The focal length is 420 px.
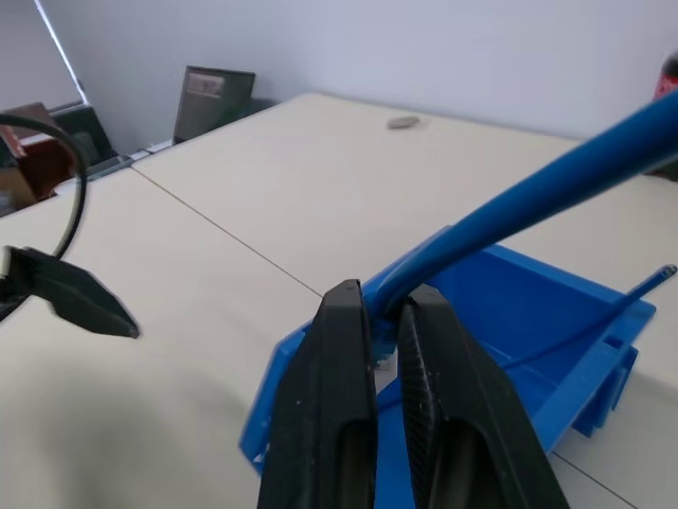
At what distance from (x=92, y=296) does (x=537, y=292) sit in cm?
22.9

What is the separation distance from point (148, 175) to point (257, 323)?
46.3 cm

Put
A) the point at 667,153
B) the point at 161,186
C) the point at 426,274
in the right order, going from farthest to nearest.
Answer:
the point at 161,186
the point at 426,274
the point at 667,153

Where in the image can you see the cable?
(530,190)

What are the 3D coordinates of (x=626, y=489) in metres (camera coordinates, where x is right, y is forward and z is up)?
(0.150, 0.213, -0.119)

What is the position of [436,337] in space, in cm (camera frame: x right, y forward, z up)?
(1.7, 7.2, -1.4)

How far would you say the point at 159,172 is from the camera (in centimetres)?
69.4

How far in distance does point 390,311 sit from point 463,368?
2.1cm

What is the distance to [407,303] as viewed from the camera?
81 millimetres

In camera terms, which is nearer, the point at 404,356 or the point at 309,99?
the point at 404,356

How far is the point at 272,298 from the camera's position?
14.94 inches

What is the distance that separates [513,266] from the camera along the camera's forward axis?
0.239 m

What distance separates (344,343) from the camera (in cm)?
7.0

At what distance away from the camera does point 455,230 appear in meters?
0.067

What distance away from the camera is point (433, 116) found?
0.690m

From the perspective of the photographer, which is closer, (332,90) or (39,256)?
(39,256)

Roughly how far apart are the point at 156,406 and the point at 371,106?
64.2 cm

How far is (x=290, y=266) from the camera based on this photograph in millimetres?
414
